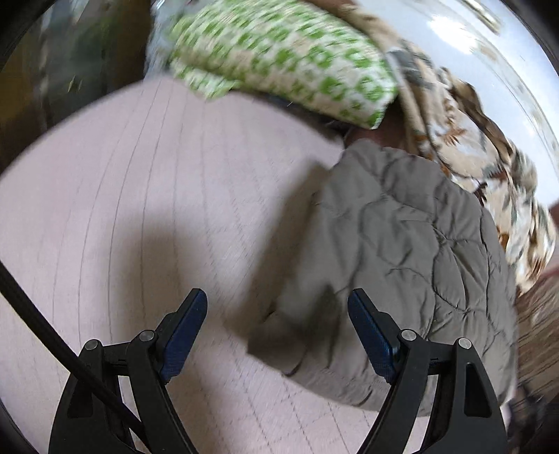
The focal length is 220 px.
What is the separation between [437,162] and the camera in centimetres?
31.9

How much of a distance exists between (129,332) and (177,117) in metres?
0.334

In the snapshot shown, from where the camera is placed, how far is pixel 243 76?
1.100 feet

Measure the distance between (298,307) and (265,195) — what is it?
164 mm

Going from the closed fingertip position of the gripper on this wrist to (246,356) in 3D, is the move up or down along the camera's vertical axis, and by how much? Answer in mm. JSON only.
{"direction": "down", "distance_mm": 68}

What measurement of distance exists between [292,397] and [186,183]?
252 millimetres

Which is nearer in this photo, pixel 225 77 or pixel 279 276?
pixel 279 276

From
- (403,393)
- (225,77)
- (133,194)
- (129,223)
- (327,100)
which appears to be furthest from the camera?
(225,77)

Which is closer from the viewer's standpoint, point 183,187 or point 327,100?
point 183,187

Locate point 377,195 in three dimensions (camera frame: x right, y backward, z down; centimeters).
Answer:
(10.3, -20.7, -3.9)

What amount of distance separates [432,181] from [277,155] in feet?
0.743

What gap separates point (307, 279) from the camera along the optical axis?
0.141 m

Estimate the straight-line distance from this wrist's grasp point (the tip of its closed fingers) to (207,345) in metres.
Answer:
0.083

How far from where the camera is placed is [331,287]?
0.457 feet

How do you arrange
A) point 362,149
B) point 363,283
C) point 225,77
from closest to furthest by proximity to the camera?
point 363,283 < point 362,149 < point 225,77

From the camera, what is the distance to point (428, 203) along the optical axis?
210mm

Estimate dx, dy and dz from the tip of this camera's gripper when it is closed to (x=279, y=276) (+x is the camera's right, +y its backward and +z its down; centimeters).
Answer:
(0.1, -7.9, 0.9)

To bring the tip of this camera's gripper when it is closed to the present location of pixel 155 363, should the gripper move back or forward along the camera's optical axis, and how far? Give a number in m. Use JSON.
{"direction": "back", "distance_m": 0.073}

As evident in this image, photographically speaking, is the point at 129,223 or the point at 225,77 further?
the point at 225,77

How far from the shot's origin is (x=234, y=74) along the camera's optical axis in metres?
0.339

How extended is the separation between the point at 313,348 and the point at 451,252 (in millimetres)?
197

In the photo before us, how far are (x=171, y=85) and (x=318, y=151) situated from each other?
0.368 meters

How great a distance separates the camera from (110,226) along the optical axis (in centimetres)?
17.3

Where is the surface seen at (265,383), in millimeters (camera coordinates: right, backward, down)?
(-11, -147, 126)

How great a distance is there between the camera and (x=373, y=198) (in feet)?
0.661

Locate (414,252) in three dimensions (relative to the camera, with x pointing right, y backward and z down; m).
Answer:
(0.129, -0.174, 0.019)

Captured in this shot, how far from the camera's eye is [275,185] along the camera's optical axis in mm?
280
